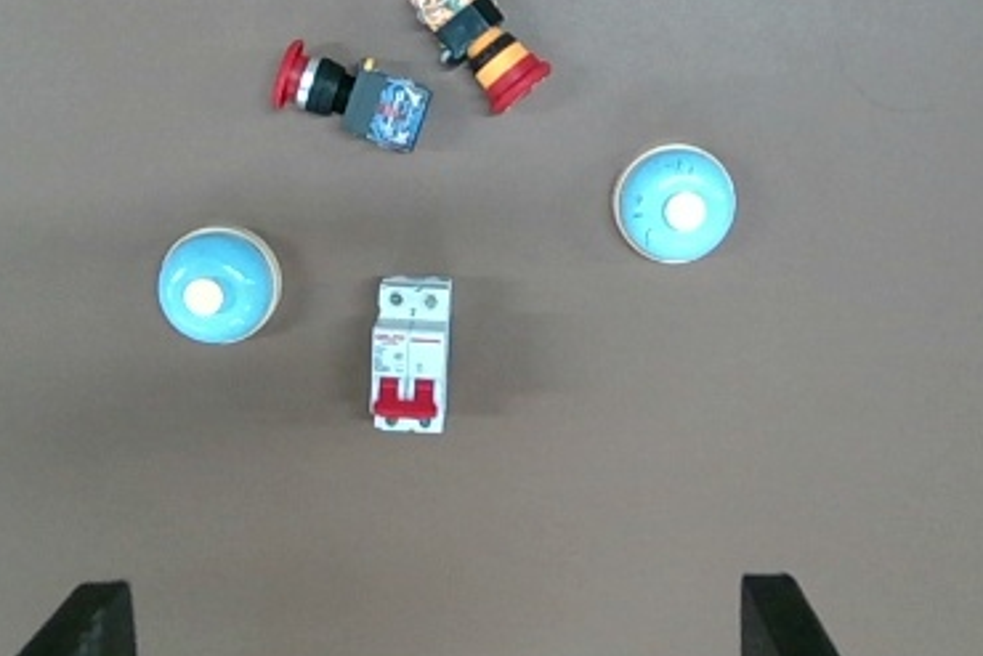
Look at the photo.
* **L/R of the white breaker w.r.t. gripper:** left
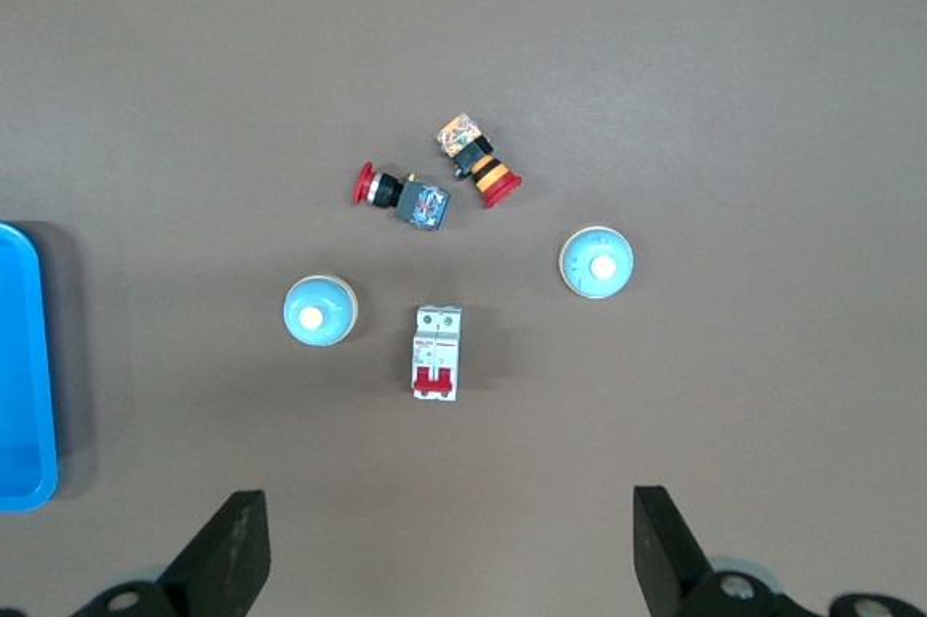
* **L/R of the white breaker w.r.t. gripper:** left
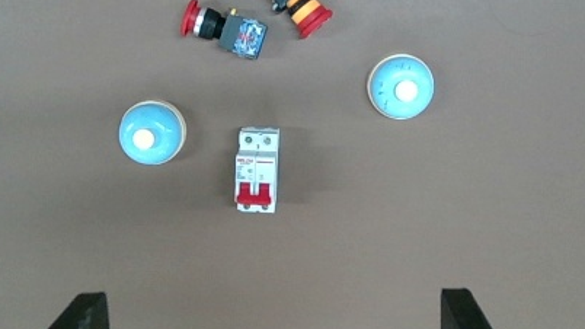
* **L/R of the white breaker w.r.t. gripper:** left
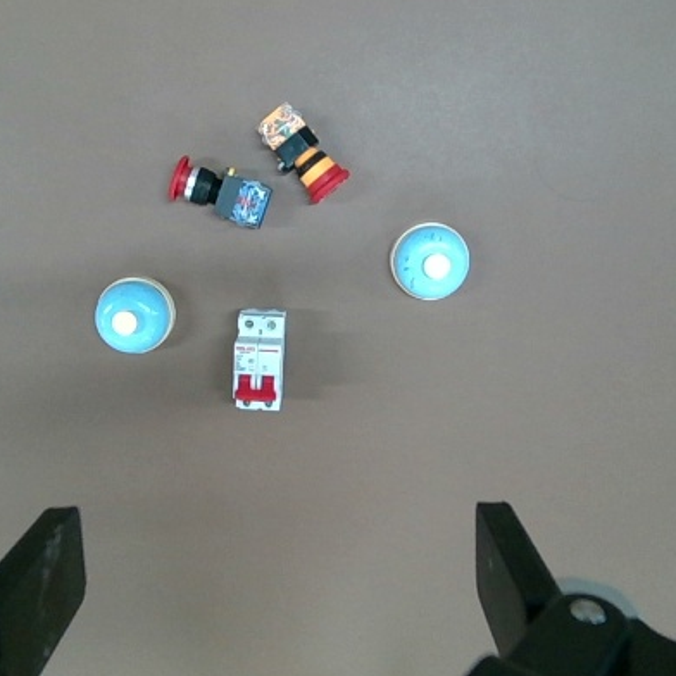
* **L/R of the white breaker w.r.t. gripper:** left
